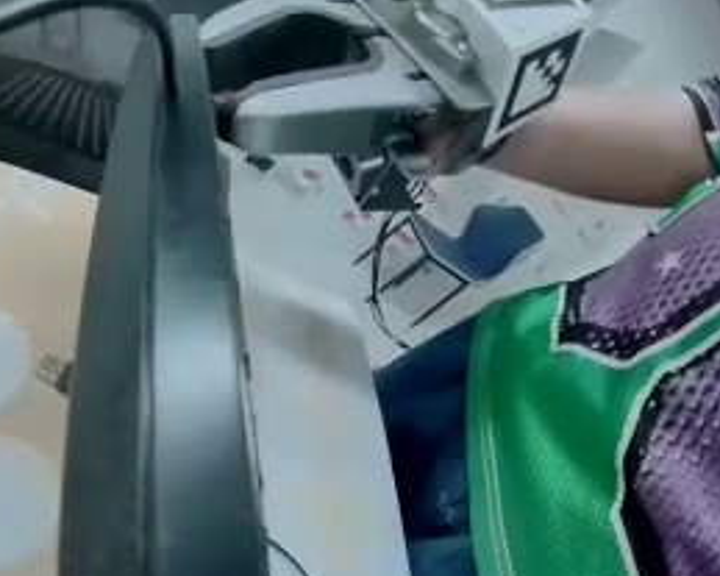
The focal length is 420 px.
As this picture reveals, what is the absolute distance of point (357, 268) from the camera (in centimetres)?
240.8

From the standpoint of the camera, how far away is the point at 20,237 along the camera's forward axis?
22.3cm

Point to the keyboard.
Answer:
[157, 402]

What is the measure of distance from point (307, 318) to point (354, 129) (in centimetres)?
21.7

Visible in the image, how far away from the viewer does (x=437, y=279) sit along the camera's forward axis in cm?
272.9

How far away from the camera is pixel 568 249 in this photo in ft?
9.40

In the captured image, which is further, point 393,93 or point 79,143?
point 79,143

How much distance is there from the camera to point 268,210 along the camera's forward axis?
7.281ft

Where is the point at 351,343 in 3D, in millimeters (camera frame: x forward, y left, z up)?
(382, 7, -49)

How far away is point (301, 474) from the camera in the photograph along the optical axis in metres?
0.24

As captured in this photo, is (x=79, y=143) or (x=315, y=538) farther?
(x=79, y=143)

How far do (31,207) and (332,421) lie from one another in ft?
0.89

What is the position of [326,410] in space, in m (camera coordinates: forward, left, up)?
(0.302, 0.022, -0.089)

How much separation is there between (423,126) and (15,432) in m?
0.23

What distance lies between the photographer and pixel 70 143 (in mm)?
616

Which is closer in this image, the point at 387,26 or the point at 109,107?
the point at 387,26

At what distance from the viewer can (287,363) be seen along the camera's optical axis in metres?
0.31

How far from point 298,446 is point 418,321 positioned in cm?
259.1
